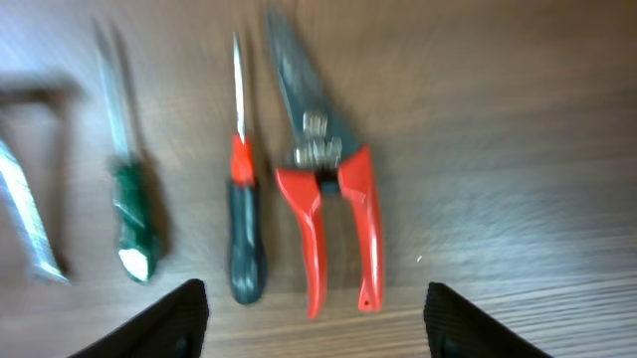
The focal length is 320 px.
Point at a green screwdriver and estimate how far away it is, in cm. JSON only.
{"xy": [137, 244], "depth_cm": 17.4}
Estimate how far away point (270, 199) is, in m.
0.18
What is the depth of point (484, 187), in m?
0.18
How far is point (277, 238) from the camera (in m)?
0.19
